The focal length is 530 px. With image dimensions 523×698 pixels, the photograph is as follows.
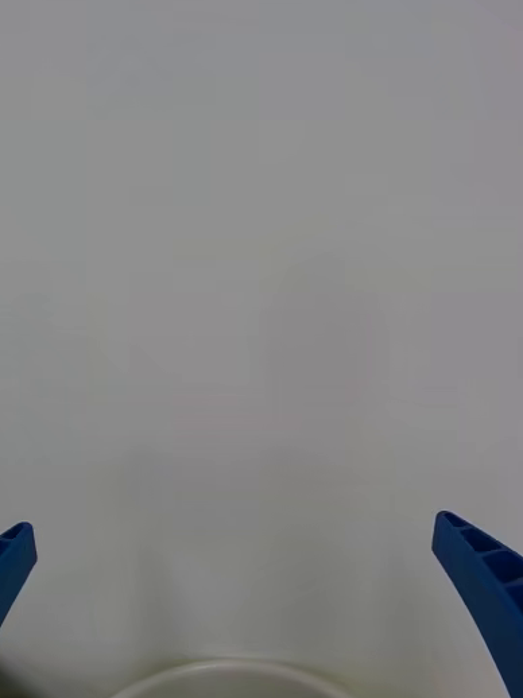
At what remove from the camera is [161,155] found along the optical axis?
0.831 ft

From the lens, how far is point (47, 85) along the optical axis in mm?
256

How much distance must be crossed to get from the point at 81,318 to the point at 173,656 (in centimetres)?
20.2

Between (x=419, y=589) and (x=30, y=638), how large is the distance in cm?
23.0

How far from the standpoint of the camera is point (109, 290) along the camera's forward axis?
0.264 m

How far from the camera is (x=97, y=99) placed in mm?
253

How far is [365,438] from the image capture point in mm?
264

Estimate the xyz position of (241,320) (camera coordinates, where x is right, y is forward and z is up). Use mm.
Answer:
(-10, 262, 14)

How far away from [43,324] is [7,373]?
0.112 ft

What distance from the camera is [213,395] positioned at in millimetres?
267

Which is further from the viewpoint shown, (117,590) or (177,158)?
(117,590)

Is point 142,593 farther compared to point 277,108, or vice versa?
point 142,593

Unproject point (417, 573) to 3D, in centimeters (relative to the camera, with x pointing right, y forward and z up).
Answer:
(8.1, 27.2, -11.7)

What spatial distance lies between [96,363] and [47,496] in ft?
0.270

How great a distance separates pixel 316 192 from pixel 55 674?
0.317m

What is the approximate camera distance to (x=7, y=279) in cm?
26.6

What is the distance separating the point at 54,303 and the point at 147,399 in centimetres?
6.8

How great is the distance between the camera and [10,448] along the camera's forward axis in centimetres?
27.8

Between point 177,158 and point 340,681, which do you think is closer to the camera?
point 177,158

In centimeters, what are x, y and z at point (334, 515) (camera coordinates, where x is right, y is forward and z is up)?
(3.8, 27.0, -8.6)

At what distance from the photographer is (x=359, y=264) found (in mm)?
257
